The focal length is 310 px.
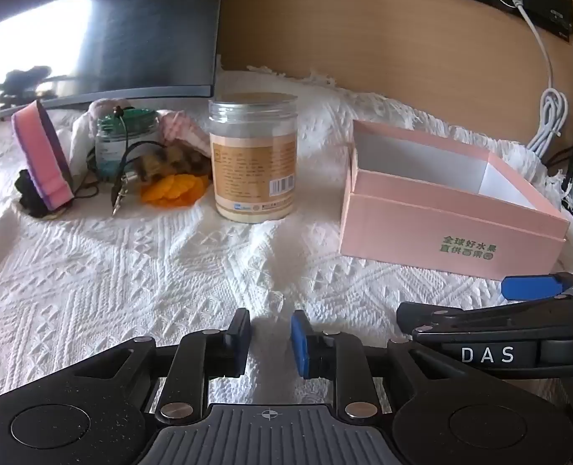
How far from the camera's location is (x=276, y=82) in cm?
42.4

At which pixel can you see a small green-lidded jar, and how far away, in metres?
(120,136), 0.274 metres

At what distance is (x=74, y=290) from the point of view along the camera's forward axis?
0.175 meters

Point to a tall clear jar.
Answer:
[253,157]

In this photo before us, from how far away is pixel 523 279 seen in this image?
186 millimetres

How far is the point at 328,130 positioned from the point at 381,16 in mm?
215

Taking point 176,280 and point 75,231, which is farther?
point 75,231

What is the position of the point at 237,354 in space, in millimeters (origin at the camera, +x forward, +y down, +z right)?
(97, 40, -16)

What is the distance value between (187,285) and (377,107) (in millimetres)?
388

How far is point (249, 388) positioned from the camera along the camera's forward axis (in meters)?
0.135

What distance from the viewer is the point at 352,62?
43.0 cm

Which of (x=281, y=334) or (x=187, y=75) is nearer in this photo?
(x=281, y=334)

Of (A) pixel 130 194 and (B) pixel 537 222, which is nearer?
(B) pixel 537 222

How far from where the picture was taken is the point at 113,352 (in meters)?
0.076

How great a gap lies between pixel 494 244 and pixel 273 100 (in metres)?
0.205

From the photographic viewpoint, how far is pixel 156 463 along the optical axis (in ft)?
0.136

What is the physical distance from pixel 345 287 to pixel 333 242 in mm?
52

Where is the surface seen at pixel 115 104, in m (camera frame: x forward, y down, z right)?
(0.331, -0.164, -0.212)

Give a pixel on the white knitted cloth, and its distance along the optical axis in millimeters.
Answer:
(100, 269), 196 millimeters

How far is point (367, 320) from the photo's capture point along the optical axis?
0.177 metres
